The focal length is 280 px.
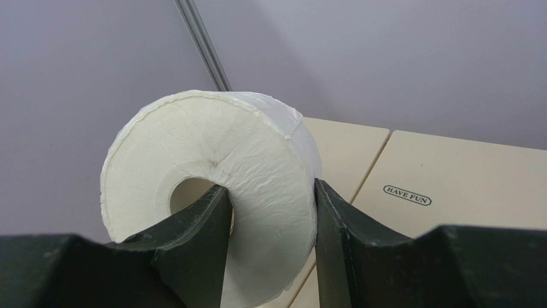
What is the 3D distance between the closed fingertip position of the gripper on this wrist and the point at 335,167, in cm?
17.9

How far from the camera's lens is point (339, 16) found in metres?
0.449

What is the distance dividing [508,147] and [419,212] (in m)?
0.111

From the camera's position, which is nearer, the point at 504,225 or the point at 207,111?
the point at 207,111

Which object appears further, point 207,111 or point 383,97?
point 383,97

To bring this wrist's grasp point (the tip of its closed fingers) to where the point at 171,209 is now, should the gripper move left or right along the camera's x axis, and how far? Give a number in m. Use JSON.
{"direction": "left", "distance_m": 0.046}

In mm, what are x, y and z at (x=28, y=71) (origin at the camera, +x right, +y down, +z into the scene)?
(-438, -149, 496)

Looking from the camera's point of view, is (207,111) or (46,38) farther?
(46,38)

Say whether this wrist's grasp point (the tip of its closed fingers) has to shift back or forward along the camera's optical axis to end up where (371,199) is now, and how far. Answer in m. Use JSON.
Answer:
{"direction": "forward", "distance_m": 0.118}

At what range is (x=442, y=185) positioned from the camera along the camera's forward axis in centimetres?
25.1

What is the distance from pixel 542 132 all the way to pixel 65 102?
807 mm

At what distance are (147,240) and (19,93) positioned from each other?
61.4cm

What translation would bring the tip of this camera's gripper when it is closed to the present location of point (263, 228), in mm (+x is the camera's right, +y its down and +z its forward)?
(-2, 17, -24)

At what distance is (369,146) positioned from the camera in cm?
31.9

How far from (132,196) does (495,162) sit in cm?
29.9

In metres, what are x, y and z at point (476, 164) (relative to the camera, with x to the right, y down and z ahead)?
(0.194, 0.011, 0.256)

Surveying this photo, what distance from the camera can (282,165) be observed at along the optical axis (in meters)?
0.118

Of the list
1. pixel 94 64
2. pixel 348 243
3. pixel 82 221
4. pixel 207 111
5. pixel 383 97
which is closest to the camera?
pixel 348 243

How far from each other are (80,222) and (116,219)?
0.614 metres

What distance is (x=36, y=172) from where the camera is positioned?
1.771ft

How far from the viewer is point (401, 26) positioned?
0.400 m

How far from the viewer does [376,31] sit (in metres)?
0.428

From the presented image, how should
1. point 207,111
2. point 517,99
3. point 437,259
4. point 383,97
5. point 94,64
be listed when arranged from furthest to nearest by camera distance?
1. point 94,64
2. point 383,97
3. point 517,99
4. point 207,111
5. point 437,259

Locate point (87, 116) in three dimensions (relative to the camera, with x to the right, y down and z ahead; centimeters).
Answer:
(-38.8, -7.9, 58.0)

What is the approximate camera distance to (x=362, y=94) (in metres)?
0.520

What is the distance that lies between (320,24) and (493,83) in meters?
0.276

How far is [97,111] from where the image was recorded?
1.938 ft
